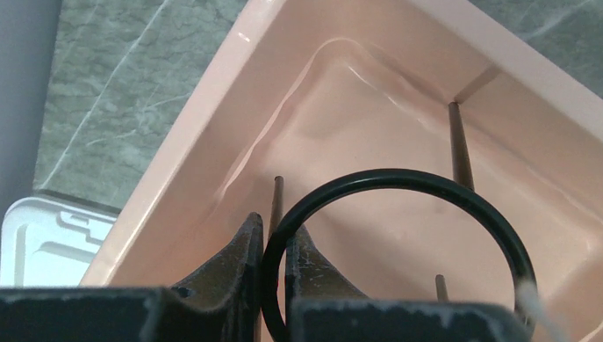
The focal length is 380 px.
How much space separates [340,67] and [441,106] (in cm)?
7.5

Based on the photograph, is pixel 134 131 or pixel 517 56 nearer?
pixel 517 56

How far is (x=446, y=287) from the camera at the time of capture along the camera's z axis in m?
0.290

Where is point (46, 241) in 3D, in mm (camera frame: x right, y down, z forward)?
(-215, 59, 312)

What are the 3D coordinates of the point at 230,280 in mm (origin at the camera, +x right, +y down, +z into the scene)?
(-15, 24, 81)

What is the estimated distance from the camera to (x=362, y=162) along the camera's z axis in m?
0.283

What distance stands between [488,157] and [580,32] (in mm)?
101

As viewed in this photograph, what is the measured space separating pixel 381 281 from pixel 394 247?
30mm

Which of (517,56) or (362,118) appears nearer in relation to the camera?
(517,56)

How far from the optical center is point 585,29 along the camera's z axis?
0.255 meters

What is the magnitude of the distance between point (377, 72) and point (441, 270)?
15.5cm

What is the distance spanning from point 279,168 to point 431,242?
0.127m

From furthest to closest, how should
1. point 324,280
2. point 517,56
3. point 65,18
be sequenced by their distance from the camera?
point 65,18
point 517,56
point 324,280

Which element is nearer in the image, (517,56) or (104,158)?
(517,56)

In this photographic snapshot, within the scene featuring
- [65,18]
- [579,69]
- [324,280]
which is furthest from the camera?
[65,18]

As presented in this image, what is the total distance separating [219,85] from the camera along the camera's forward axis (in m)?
0.154

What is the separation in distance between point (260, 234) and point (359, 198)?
174mm

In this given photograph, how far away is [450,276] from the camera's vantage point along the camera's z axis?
28.8 centimetres

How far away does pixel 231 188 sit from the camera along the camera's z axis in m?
0.285

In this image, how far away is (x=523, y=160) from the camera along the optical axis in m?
0.257

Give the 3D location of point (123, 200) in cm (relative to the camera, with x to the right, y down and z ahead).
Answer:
(-14.9, 2.4, 31.4)

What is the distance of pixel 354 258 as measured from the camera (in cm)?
29.3

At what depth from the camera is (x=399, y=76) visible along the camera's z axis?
0.836 feet
